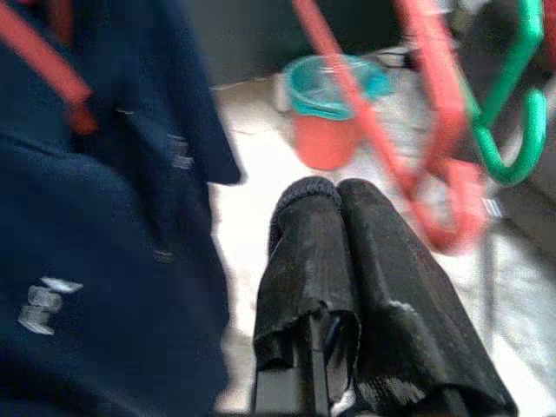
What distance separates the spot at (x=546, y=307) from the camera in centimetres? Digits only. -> 78.6
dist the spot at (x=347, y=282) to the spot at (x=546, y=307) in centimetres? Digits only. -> 96.5
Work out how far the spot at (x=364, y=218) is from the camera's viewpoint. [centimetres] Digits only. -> 7.2
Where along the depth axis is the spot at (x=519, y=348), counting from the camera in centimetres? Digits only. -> 73.2
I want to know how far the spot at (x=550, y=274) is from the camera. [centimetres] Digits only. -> 82.7
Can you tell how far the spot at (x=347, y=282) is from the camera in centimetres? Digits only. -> 6.0
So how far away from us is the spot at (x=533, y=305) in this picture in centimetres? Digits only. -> 78.8
